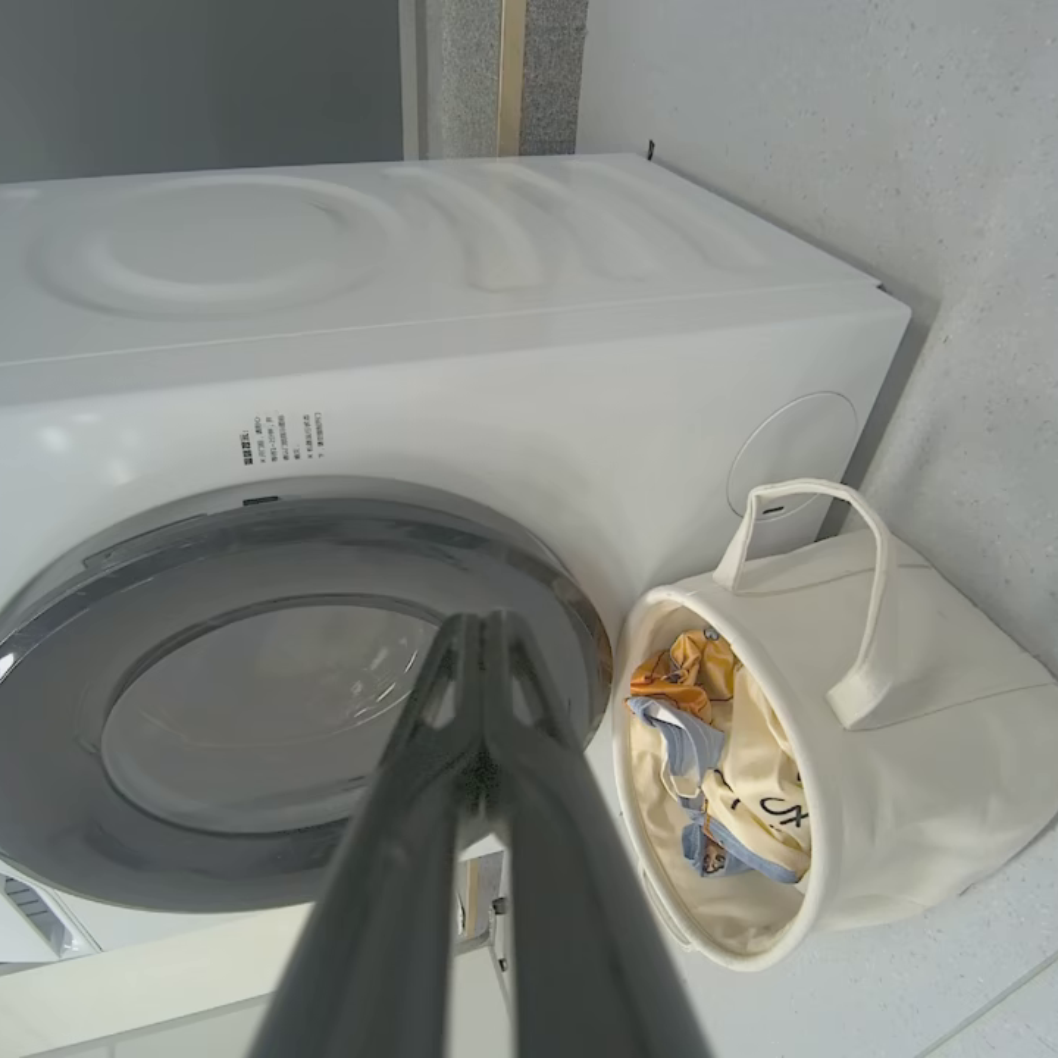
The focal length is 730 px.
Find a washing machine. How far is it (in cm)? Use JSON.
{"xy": [55, 468], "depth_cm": 39.6}
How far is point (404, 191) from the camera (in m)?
0.657
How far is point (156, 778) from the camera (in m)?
0.589
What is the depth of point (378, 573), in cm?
46.3
